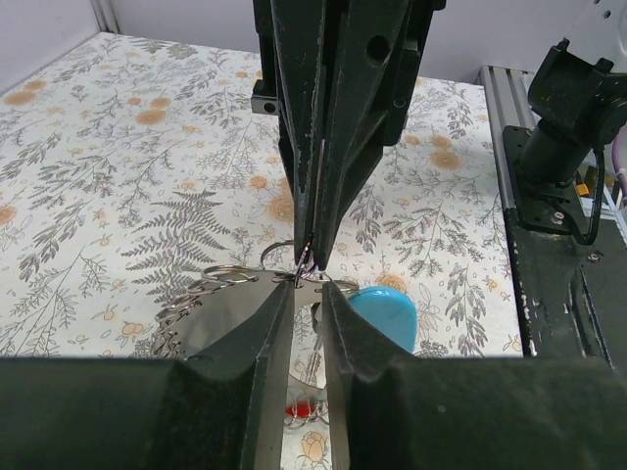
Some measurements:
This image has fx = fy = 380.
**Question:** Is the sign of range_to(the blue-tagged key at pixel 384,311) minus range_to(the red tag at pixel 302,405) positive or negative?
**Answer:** negative

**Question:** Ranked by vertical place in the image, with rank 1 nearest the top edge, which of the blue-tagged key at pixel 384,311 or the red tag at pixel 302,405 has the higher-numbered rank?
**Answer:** the red tag

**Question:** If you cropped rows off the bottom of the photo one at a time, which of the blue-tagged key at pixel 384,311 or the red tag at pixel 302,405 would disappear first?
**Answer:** the red tag

